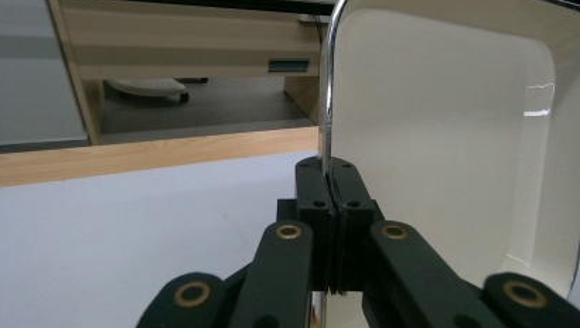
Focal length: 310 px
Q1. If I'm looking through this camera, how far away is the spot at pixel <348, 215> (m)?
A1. 0.078

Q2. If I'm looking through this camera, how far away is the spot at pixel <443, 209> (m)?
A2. 0.167

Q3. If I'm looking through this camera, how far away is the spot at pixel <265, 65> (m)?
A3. 1.414

